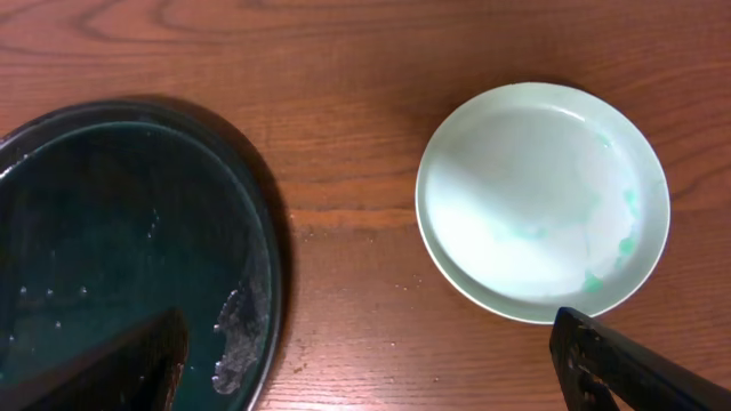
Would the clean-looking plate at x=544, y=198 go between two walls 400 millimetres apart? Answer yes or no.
Yes.
